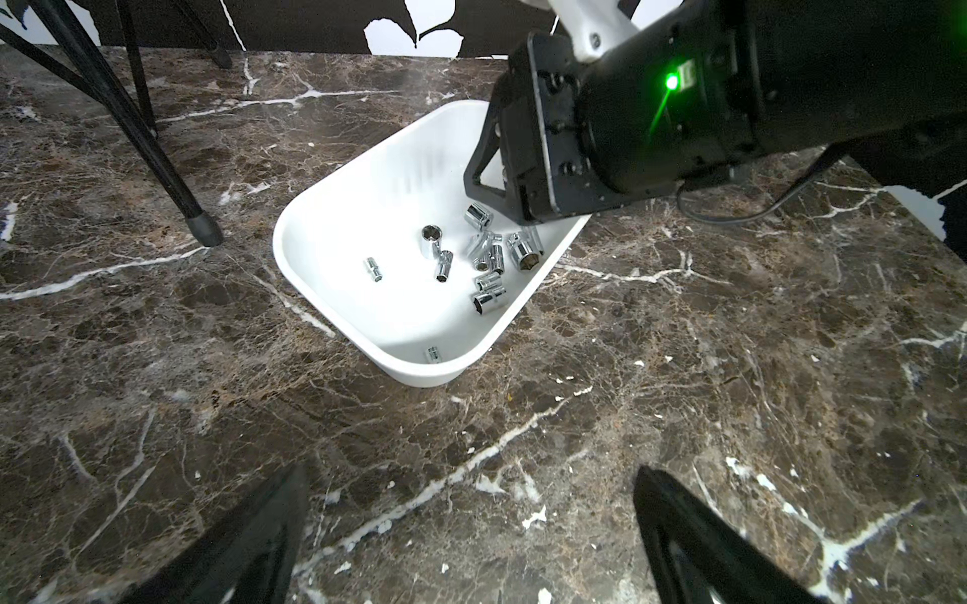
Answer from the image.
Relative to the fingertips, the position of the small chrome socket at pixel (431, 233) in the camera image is higher.
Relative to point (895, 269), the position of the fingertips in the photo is lower.
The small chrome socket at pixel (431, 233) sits 9 inches from the gripper's fingertips.
